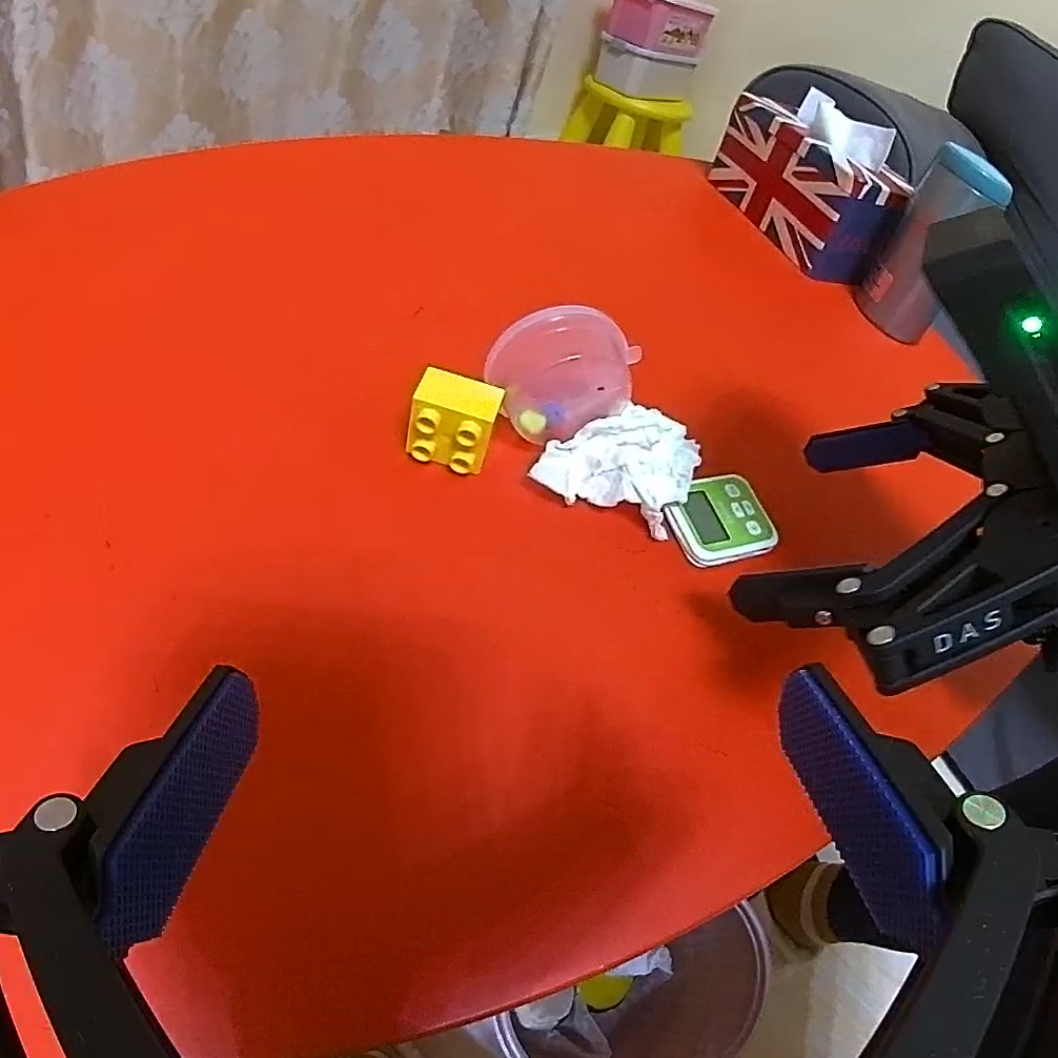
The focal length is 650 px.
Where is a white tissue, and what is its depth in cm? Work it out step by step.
Position in the image: (626, 456)
Opposite edges: (570, 439), (690, 488)
Span in the image = √((690 - 570)² + (488 - 439)²) = 130 px
Real span ≈ 5.2 cm
Depth = focal length × real span / span in the image = 650 × 5.2 / 130 = 26.0 cm
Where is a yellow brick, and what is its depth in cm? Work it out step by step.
Position in the image: (450, 424)
Opposite edges: (437, 462), (464, 376)
Span in the image = √((464 - 437)² + (462 - 376)²) = 90 px
Real span ≈ 3.5 cm
Depth = focal length × real span / span in the image = 650 × 3.5 / 90 = 25.3 cm
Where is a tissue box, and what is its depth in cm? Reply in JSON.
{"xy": [825, 209], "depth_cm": 41.5}
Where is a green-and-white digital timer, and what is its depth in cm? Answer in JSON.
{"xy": [719, 523], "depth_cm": 26.0}
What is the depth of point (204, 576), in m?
0.201
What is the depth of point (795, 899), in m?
0.488
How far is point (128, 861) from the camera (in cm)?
6.2
